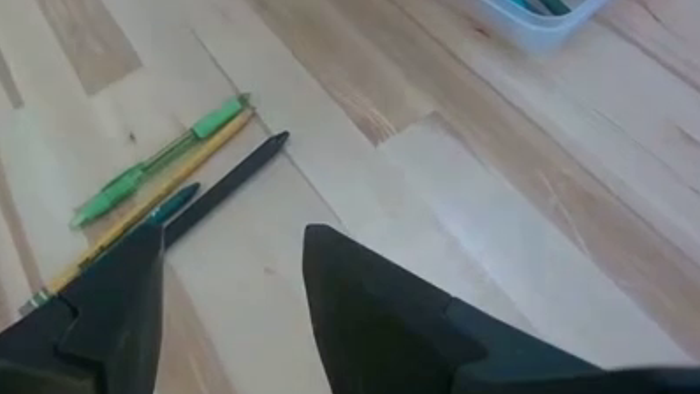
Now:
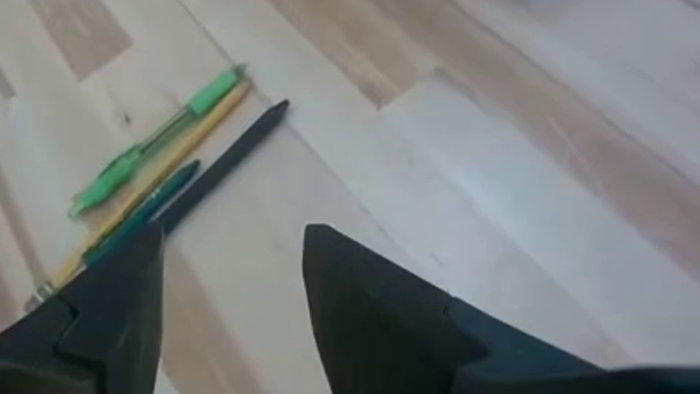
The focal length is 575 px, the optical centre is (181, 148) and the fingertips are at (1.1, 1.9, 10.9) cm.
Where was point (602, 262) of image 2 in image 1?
[576, 307]
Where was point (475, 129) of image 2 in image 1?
[464, 173]
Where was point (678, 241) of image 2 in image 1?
[649, 292]
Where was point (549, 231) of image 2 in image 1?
[528, 273]
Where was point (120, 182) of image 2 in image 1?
[122, 197]
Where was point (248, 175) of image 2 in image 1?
[245, 199]
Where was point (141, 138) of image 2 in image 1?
[145, 156]
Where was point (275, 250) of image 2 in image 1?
[266, 273]
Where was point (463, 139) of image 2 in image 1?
[452, 181]
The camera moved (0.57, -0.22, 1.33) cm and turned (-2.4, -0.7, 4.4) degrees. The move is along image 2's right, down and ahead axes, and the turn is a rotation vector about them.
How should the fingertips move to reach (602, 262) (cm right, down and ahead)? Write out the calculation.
Match in image 1: (576, 307)
Lens distortion: small
Without the rotation = (576, 307) rotated by (2.4, 0.7, -4.4) degrees = (593, 252)
Disparity in y = 252 - 262 = -10 px
Pixels from centre = 252 - 148 = 104 px
Depth = (focal length · move down - pixels from centre · move ahead) / disparity = (575 · (-0.22) - 104 · 1.33) / (-10) = (-126.5 - 138.32) / (-10) = -264.82 / (-10) = 26.5 cm
Right of the camera ≈ 19.7 cm
Down from the camera ≈ 5.3 cm
Offset = (right, down, depth) - fingertips = (19.7, 5.3, 26.5) - (1.1, 1.9, 10.9) = (18.6, 3.4, 15.6) cm
If I closed now, would that point be between the fingertips? no
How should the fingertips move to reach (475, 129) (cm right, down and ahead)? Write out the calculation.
Match in image 1: (464, 173)
Lens distortion: small
Without the rotation = (464, 173) rotated by (2.4, 0.7, -4.4) degrees = (473, 127)
Disparity in x = 473 - 475 = -2 px, too small to triangulate
Depth ≈ 30.4 cm
Right of the camera ≈ 15.7 cm
Down from the camera ≈ -1.0 cm
Offset = (right, down, depth) - fingertips = (15.7, -1.0, 30.4) - (1.1, 1.9, 10.9) = (14.6, -2.9, 19.5) cm
If I closed now, would that point be between the fingertips? no
